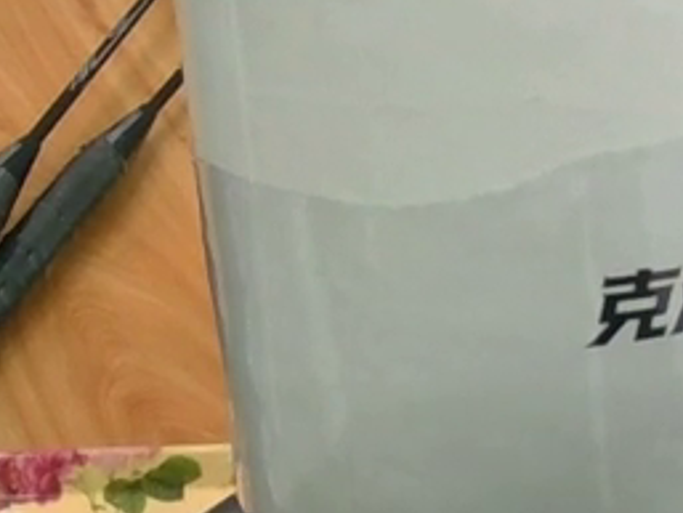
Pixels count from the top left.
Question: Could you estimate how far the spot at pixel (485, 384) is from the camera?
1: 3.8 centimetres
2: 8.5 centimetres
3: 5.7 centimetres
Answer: 2

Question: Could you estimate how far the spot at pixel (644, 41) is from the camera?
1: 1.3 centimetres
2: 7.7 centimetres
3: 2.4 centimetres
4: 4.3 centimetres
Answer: 2

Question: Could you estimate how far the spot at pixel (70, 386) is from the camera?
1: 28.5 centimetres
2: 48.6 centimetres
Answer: 2

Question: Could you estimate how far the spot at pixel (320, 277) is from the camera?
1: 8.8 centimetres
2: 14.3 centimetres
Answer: 1

